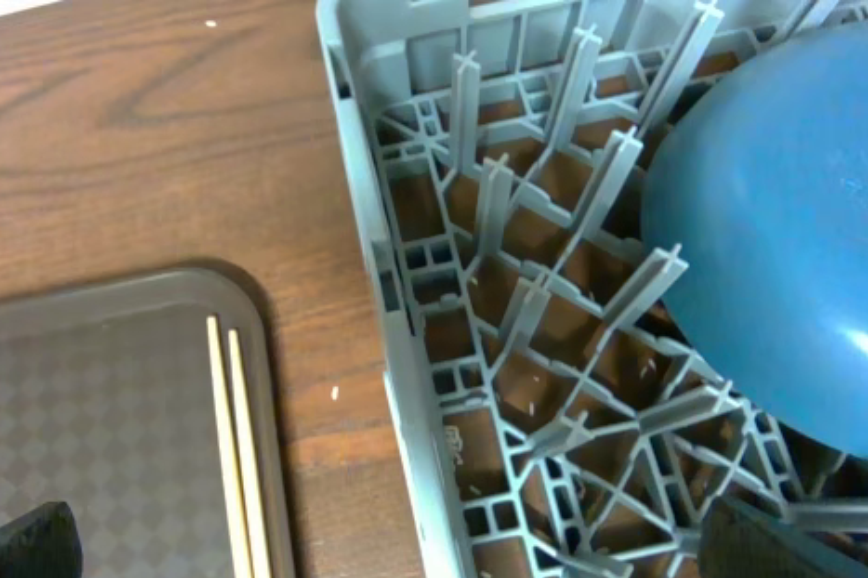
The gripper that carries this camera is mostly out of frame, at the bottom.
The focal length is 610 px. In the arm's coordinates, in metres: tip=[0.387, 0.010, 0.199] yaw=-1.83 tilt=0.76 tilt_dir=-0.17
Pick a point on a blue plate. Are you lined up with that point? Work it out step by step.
Blue plate: at (818, 196)
Going straight down, the gripper lands at: (421, 544)
Gap right in the picture ≈ 0.146 m
Gap up in the picture ≈ 0.121 m
Picture right, in the arm's axes = (cos(yaw), sin(yaw)) = (cos(-1.83), sin(-1.83)) = (-0.256, -0.967)
Picture up, in the arm's axes = (-sin(yaw), cos(yaw)) = (0.967, -0.256)
Move = gap right · picture right + gap up · picture up = 0.146 · (-0.256, -0.967) + 0.121 · (0.967, -0.256) = (0.080, -0.172) m
Target = tip + move = (0.387, 0.010) + (0.080, -0.172) = (0.467, -0.162) m
Distance to move = √(0.080² + (-0.172)²) = 0.190 m
Lined up (within 0.02 m)? 0.190 ≥ 0.02, so no
